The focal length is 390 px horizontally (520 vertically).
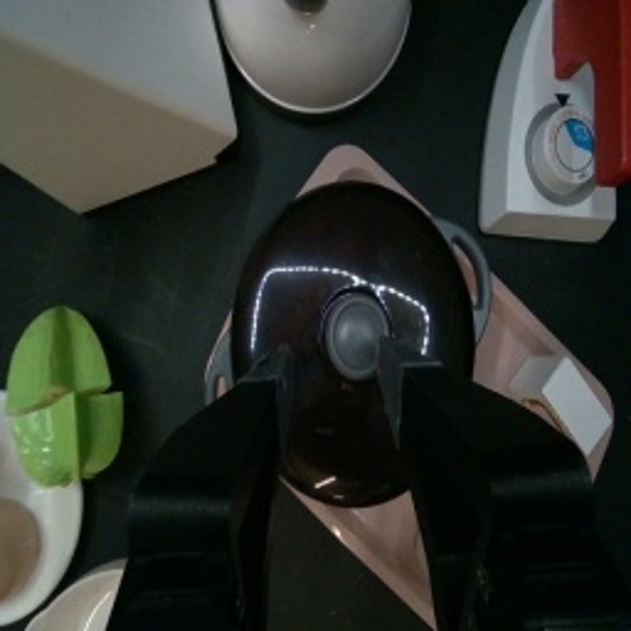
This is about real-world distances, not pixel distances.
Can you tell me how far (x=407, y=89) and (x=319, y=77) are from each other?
69 millimetres

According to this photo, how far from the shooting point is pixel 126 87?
164 millimetres

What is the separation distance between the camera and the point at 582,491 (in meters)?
0.07

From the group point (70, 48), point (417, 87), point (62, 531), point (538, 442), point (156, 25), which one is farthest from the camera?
point (417, 87)

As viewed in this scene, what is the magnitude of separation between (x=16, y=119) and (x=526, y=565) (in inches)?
8.15

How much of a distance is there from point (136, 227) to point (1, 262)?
8.7 cm

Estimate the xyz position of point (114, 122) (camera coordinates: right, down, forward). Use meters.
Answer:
(-0.094, -0.067, 0.177)

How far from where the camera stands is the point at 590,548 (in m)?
0.07

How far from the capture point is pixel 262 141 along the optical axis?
250mm

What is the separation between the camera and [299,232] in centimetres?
17.7

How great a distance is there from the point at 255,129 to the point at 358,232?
0.11 metres

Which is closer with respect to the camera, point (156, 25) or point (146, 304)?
point (156, 25)

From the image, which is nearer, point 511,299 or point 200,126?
point 200,126

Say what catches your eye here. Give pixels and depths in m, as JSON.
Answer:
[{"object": "green sliced fruit", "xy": [65, 407], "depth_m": 0.192}, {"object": "pot lid", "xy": [343, 333], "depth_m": 0.159}, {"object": "white domed lid", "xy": [316, 43], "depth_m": 0.213}, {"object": "pinkish tray", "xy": [504, 343], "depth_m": 0.246}, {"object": "white box", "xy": [102, 112], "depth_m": 0.170}]

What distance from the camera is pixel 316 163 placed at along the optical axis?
251 millimetres

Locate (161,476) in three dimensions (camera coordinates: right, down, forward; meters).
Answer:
(-0.030, 0.023, 0.073)

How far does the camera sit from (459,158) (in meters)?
0.26

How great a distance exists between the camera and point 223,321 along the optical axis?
0.795 ft
